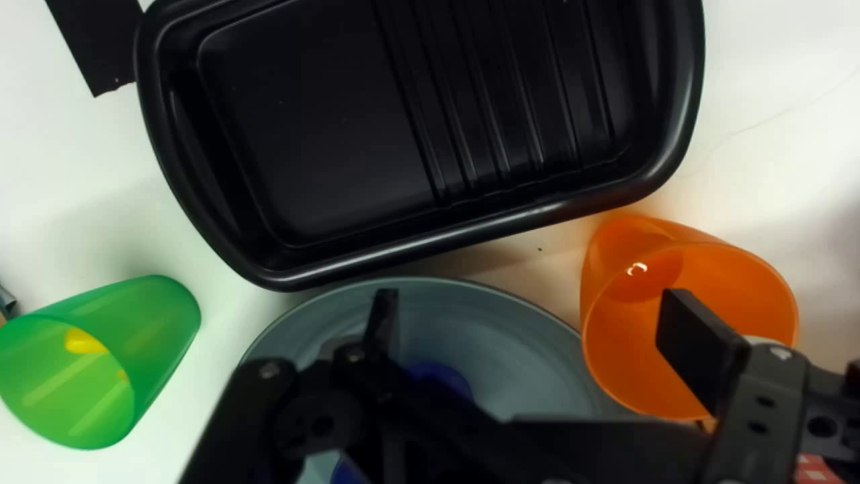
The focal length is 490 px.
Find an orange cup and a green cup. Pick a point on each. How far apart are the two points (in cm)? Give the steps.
Orange cup: at (649, 256), depth ≈ 19.1 cm
Green cup: at (64, 377), depth ≈ 27.6 cm
Offset across the image ≈ 29.8 cm
Depth offset = 27.6 − 19.1 = 8.5 cm
Total distance = √(offset across the image² + depth offset²) = √(29.8² + 8.5²) = 31.0 cm
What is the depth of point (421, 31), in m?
0.238
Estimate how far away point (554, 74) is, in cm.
23.7
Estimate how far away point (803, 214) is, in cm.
24.7
